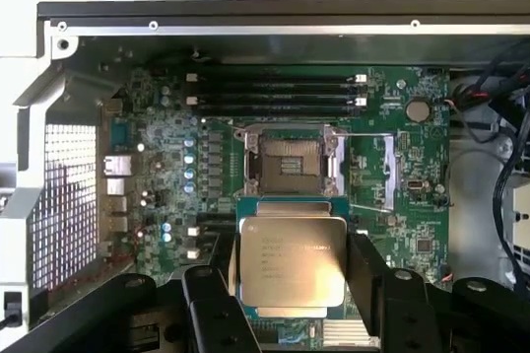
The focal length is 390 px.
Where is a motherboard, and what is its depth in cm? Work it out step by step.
Pixel: (294, 159)
Opposite edges: (103, 206), (447, 206)
Size in the image = 447 − 103 = 344 px
Real size ≈ 30.1 cm
Distance = focal length × real size ÷ size in the image = 390 × 30.1 ÷ 344 = 34.1 cm
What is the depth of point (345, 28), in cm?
20.1
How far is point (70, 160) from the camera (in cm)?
28.1
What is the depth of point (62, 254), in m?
0.26
